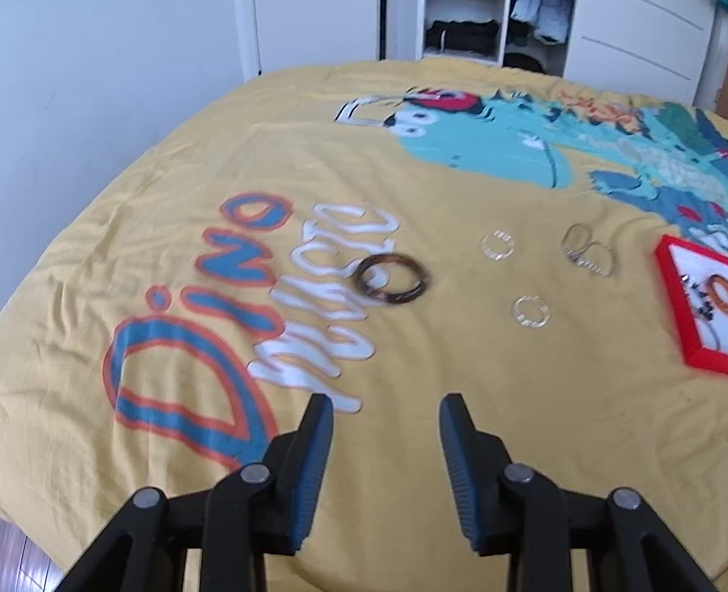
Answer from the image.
If I'm looking through this camera, how far away is the spot at pixel (x=84, y=420)? Report lengths in centimeters. Answer: About 27.0 cm.
how far apart the spot at pixel (x=404, y=556) and the spot at pixel (x=335, y=234)
Report lengths in centimeters. Answer: It comes to 34.6 cm.
Ranking the spot at pixel (x=187, y=90) and the spot at pixel (x=323, y=367) by distance from the camera, which comes out farther? Answer: The spot at pixel (x=187, y=90) is further away.
Who's closer to the camera, the spot at pixel (x=335, y=234) or the spot at pixel (x=404, y=556)? Answer: I'd say the spot at pixel (x=404, y=556).
The spot at pixel (x=257, y=364) is how far from the camera? Report lengths in centimeters. Answer: I'd estimate 31.0 cm.
How far from the spot at pixel (x=257, y=364) is the spot at pixel (x=323, y=367)? Report lengths in centimeters. Answer: Roughly 5.9 cm in a straight line.
